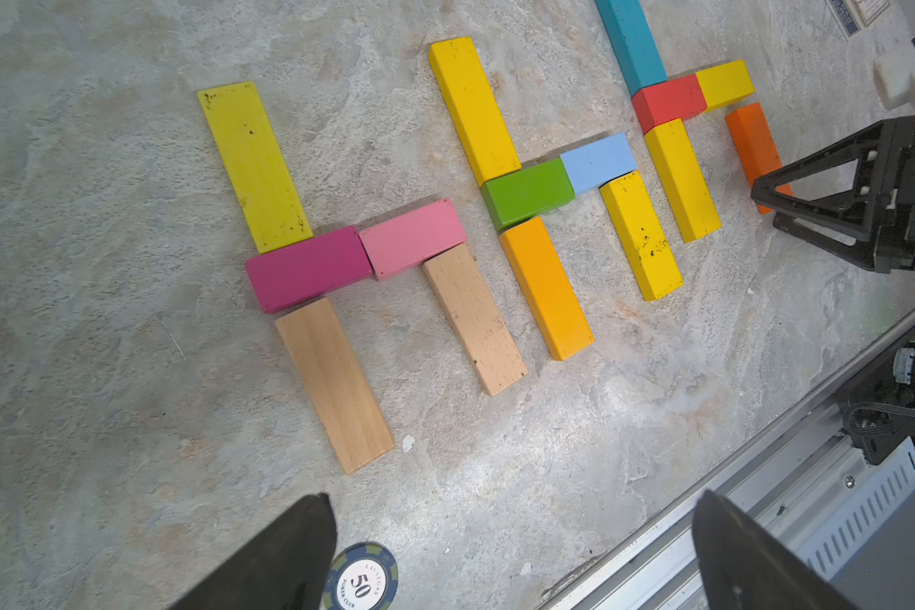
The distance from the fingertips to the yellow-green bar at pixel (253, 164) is 22.5 centimetres.
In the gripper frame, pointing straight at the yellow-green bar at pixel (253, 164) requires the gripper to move up.
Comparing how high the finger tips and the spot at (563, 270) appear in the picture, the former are lower.
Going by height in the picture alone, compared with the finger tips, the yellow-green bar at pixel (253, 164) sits higher.
